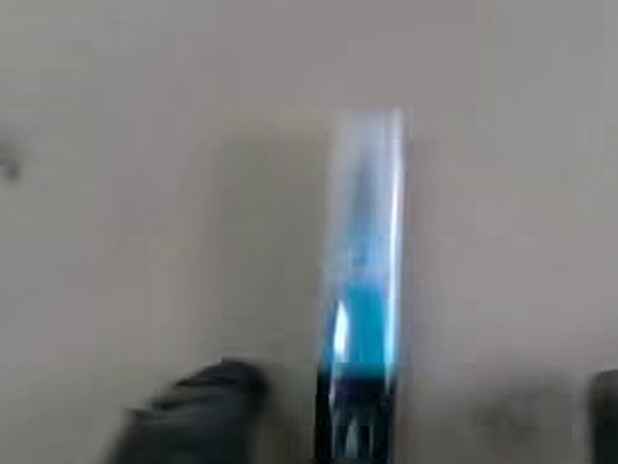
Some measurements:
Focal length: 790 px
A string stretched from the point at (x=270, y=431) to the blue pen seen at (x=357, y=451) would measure 18 millimeters.
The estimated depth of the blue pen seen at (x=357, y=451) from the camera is 94 millimeters.
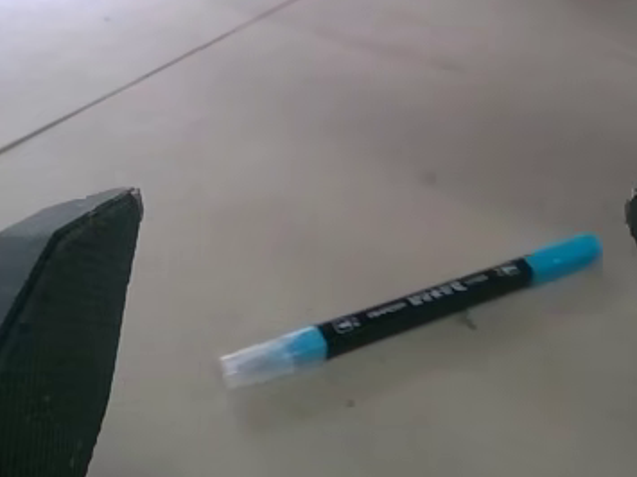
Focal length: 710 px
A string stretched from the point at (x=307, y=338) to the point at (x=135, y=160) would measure 133 millimeters.
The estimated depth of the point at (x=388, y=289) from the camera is 258 millimeters.
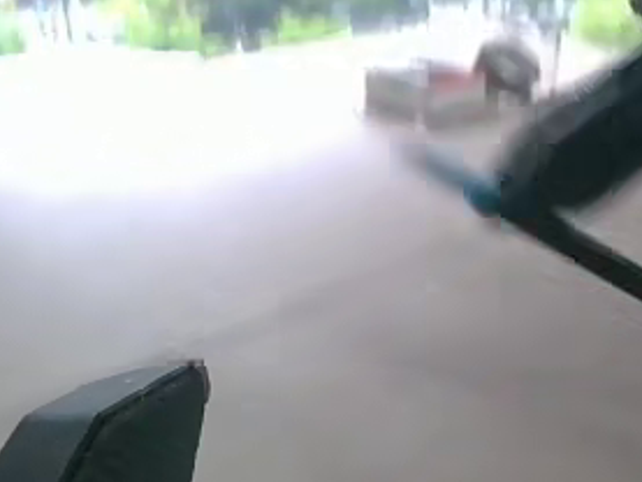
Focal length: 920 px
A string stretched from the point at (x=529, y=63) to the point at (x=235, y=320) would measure 401 millimeters.
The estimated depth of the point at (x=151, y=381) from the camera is 87 millimeters.
